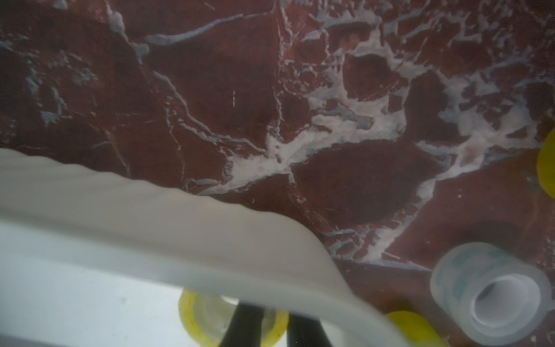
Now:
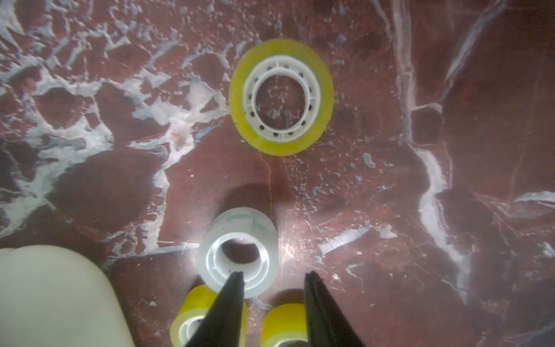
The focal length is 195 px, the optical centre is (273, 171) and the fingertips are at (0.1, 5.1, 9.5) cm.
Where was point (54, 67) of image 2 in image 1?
[388, 34]
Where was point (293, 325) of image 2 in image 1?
out of view
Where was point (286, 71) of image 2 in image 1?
out of view
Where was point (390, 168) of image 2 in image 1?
out of view
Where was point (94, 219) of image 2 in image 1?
[330, 207]
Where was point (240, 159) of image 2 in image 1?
[514, 195]
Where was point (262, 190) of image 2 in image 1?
[516, 233]
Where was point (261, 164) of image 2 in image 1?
[530, 207]
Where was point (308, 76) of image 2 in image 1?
out of view
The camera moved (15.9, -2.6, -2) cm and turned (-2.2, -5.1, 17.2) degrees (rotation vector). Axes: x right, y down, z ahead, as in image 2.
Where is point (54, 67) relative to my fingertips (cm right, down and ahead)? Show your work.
In image 1: (388, 34)
Lens distortion: small
With the camera's turn undone = (388, 34) rotated by (2.2, 5.1, -17.2) degrees = (365, -18)
Disparity in x = 365 − 54 = 311 px
Pixels from centre = 365 − 273 = 92 px
Depth = (focal length × move right − pixels from centre × move ahead) ÷ disparity = (195 × 15.9 − 92 × (-2)) ÷ 311 = (3100.5 − (-184)) ÷ 311 = 3284.5 ÷ 311 = 10.6 cm
Right of the camera ≈ -11.9 cm
Down from the camera ≈ -5.2 cm
From the fingertips = (right, down, depth) − fingertips = (-11.9, -5.2, 10.6) − (0.1, 5.1, 9.5) = (-12.0, -10.3, 1.1) cm
Is that point where the fingertips would close? no
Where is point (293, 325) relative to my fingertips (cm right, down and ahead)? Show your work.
In image 1: out of view, so can't triangulate
Depth by eye ≈ 12.6 cm
Right of the camera ≈ 1.3 cm
Down from the camera ≈ 9.3 cm
From the fingertips = (right, down, depth) − fingertips = (1.3, 9.3, 12.6) − (0.1, 5.1, 9.5) = (1.2, 4.2, 3.1) cm
Is that point where the fingertips would close? no
